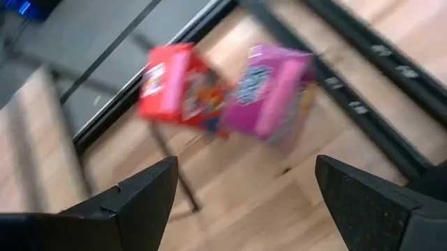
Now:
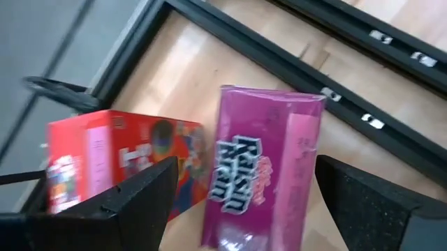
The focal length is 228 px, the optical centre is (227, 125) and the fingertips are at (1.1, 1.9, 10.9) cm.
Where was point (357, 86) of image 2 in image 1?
[359, 83]
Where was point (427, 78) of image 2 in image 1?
[407, 87]
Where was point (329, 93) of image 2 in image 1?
[335, 81]
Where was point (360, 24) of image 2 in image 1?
[370, 38]
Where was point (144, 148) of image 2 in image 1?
[201, 77]
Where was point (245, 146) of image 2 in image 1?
[262, 70]
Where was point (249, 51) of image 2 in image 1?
[287, 41]
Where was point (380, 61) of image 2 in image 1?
[380, 70]
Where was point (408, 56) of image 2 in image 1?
[395, 67]
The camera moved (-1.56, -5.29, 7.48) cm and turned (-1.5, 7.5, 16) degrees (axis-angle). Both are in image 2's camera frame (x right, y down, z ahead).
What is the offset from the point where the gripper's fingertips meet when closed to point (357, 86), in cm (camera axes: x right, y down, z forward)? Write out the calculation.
Match in image 1: (359, 83)
Lens distortion: small
Corrected for the turn = (359, 83) rotated by (1.5, -7.5, -16) degrees = (307, 51)
Shift in x = 307 − 357 = -50 px
Pixels from centre = 307 − 227 = 80 px
Depth = (focal length × move right − pixels from centre × move ahead) ÷ shift = (228 × (-1.56) − 80 × 7.48) ÷ (-50) = (-355.68 − 598.4) ÷ (-50) = -954.08 ÷ (-50) = 19.1 cm
Right of the camera ≈ 11.0 cm
Down from the camera ≈ -3.4 cm
Offset = (right, down, depth) − fingertips = (11.0, -3.4, 19.1) − (1.1, 1.9, 10.9) = (9.9, -5.3, 8.2) cm
Between the fingers? no
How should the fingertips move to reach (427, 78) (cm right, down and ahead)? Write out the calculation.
Match in image 1: (407, 87)
Lens distortion: small
Corrected for the turn = (407, 87) rotated by (1.5, -7.5, -16) degrees = (348, 44)
Shift in x = 348 − 427 = -79 px
Pixels from centre = 348 − 227 = 121 px
Depth = (focal length × move right − pixels from centre × move ahead) ÷ shift = (228 × (-1.56) − 121 × 7.48) ÷ (-79) = (-355.68 − 905.08) ÷ (-79) = -1260.76 ÷ (-79) = 16.0 cm
Right of the camera ≈ 14.3 cm
Down from the camera ≈ -3.4 cm
Offset = (right, down, depth) − fingertips = (14.3, -3.4, 16.0) − (1.1, 1.9, 10.9) = (13.2, -5.3, 5.1) cm
Between the fingers? no
